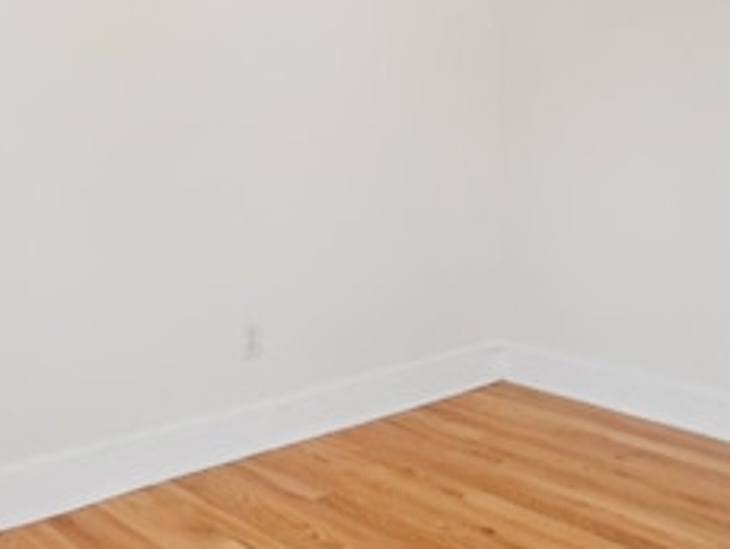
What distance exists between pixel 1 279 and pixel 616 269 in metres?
2.37

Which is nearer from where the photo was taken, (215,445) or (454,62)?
(215,445)

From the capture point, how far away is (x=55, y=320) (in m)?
2.90

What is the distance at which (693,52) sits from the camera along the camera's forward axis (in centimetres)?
374

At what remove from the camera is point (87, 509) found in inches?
117

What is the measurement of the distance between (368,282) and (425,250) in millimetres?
335

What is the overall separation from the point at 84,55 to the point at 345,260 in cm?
131

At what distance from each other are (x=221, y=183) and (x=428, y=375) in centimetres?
128

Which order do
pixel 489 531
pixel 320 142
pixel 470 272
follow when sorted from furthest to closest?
1. pixel 470 272
2. pixel 320 142
3. pixel 489 531

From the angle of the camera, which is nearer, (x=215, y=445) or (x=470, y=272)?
(x=215, y=445)

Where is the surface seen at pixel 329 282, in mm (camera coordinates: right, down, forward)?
(-137, 20, 3699)

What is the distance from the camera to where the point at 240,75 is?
327cm

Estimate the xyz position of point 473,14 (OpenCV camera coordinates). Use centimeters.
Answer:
(44, -107, 415)

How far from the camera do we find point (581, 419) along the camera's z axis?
3999 mm

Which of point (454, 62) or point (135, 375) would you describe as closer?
point (135, 375)

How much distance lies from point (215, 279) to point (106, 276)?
1.36 feet

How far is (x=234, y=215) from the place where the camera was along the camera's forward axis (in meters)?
3.33

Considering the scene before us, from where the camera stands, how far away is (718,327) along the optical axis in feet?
12.6

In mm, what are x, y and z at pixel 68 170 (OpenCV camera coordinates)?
(-865, -298, 2855)

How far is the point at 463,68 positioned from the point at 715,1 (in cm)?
95

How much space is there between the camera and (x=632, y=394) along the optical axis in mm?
4086

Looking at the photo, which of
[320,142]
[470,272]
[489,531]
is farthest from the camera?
[470,272]

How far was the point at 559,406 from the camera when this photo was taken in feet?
13.6
